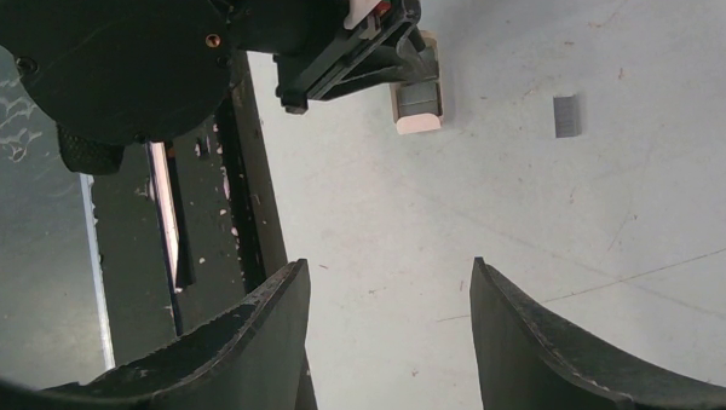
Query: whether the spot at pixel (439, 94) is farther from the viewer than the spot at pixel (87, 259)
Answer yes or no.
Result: no
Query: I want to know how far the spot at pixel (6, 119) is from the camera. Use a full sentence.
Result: Looking through the camera, the spot at pixel (6, 119) is about 466 millimeters away.
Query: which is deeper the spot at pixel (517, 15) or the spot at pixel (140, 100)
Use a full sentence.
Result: From the camera's viewpoint, the farther of the spot at pixel (517, 15) and the spot at pixel (140, 100) is the spot at pixel (517, 15).
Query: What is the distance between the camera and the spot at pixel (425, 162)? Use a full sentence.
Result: The camera depth at the spot at pixel (425, 162) is 347 millimeters.
